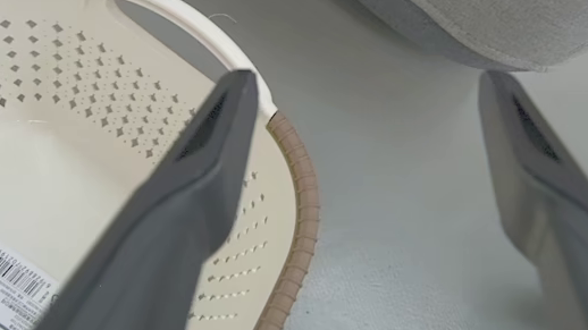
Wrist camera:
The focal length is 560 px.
I'm trying to tell which is farther from the camera, the spot at (151, 67) or the spot at (378, 288).
Options: the spot at (378, 288) | the spot at (151, 67)
Answer: the spot at (378, 288)
please estimate depth for the spot at (69, 19)
Options: 8.4 centimetres | 15.0 centimetres | 4.7 centimetres | 26.8 centimetres
Answer: 26.8 centimetres
Checking: how far is the spot at (160, 127) from my camera right now?
Options: 31.8 centimetres | 16.4 centimetres | 8.5 centimetres | 61.7 centimetres
Answer: 31.8 centimetres
Which sits further from the lens, the spot at (518, 326) or the spot at (125, 252)?
Options: the spot at (518, 326) | the spot at (125, 252)
Answer: the spot at (518, 326)
Tell me how far it is between the spot at (378, 288) and the spot at (518, 326).
Options: 22.7 centimetres | 11.4 centimetres
Answer: 11.4 centimetres
What is the depth value of the spot at (338, 69)?
Options: 26.9 centimetres | 42.7 centimetres | 16.9 centimetres
Answer: 42.7 centimetres
How much is the distance from the spot at (125, 252) to the spot at (338, 69)?
Options: 123.8 centimetres | 228.9 centimetres | 67.0 centimetres | 36.3 centimetres
Answer: 36.3 centimetres
